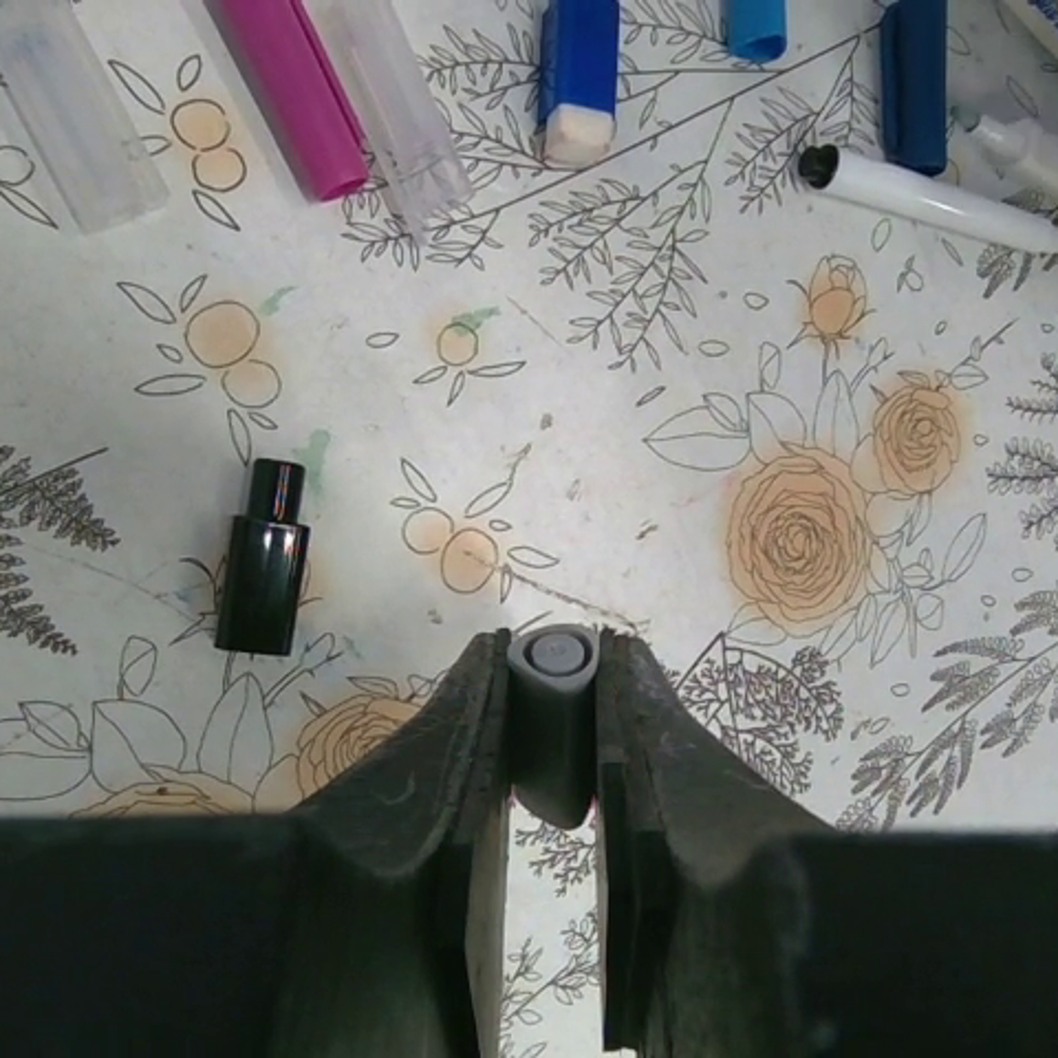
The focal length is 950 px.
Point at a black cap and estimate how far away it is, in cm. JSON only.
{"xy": [267, 560], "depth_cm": 16.0}
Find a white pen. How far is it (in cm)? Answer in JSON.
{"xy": [865, 181], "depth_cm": 21.1}
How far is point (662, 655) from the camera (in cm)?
20.2
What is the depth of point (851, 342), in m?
0.220
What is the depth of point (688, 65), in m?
0.203
